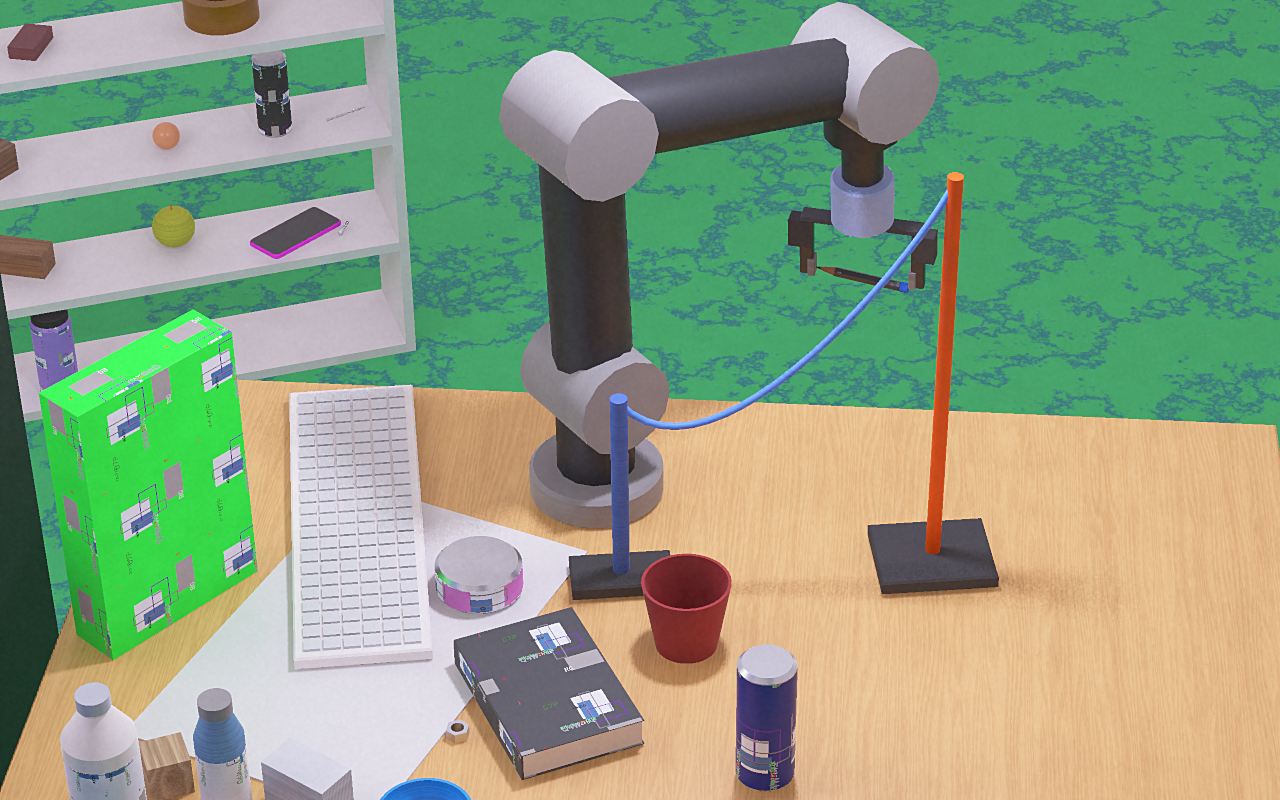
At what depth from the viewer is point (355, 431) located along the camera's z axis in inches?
120.83

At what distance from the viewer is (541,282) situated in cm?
503.9

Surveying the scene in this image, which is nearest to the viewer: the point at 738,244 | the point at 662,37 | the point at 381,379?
the point at 381,379

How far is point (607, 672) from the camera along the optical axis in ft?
8.986

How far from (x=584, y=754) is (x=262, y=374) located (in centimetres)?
223.4

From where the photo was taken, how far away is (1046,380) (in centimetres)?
479.2

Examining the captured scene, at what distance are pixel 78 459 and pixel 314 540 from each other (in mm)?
321

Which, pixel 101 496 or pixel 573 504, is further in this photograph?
pixel 573 504

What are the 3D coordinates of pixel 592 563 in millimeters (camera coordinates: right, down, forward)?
(-46, 159, 2892)

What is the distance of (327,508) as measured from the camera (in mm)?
2963

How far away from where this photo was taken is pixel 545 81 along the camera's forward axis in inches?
107.67

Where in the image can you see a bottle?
(220, 749)

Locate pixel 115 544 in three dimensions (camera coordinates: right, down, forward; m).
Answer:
(-0.485, 0.134, 2.744)

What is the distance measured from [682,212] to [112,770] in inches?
110.09

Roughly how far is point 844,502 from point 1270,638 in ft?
1.469

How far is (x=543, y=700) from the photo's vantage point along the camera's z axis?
8.886ft

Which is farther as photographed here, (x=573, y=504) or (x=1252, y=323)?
(x=1252, y=323)

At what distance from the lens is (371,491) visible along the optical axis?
2.985 m
